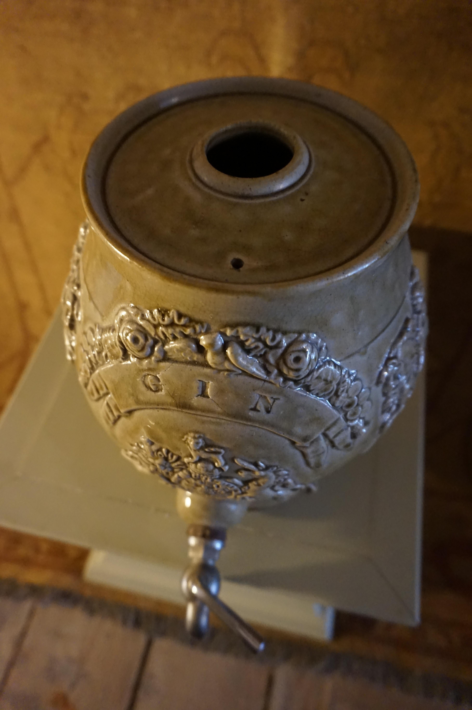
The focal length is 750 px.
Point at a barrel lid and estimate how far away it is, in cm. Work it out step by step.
Pixel: (250, 182)
Endpoints: (86, 177), (417, 188)
Apparent size = √((417 - 86)² + (188 - 177)²) = 331 px
Physical size ≈ 20.3 cm
Depth = focal length · physical size / apparent size = 750 · 20.3 / 331 = 46.0 cm
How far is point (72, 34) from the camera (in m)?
0.609
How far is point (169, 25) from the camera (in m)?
0.592
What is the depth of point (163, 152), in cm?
47.8
